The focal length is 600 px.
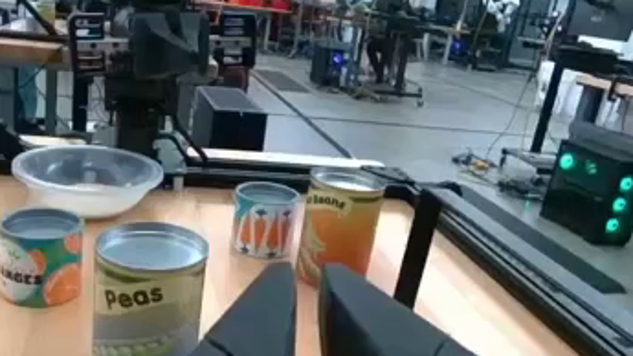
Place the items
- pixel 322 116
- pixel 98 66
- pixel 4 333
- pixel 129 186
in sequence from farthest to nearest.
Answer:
pixel 322 116
pixel 129 186
pixel 98 66
pixel 4 333

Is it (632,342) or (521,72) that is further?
(521,72)

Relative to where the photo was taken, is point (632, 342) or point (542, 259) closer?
point (632, 342)

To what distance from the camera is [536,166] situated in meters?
4.03

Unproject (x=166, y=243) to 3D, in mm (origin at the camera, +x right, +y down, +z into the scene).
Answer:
(-90, 39, 346)

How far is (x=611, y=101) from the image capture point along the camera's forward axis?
3.62 meters

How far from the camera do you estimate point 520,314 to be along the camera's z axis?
1.808 feet

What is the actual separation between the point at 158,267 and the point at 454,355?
0.27 meters

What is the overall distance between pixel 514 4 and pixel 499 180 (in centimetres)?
211.9

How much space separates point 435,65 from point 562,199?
2.48 meters

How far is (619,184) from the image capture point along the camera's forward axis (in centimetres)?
332.6

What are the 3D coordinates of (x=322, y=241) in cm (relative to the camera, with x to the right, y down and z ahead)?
(0.3, 5.6, 53.0)

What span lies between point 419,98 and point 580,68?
181.0 cm

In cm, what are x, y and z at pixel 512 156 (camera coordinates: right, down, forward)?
(134.9, -14.4, 432.5)

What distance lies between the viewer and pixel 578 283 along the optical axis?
600 mm

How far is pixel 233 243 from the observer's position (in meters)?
0.59

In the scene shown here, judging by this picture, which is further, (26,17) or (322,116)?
(322,116)

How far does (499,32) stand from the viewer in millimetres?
5490

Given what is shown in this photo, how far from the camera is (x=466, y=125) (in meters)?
4.89

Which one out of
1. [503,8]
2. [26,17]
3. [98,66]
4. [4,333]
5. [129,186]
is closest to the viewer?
[4,333]

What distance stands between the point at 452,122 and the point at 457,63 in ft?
2.88

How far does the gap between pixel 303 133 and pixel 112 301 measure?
381.6 centimetres

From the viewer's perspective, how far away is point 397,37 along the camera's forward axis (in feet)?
17.72
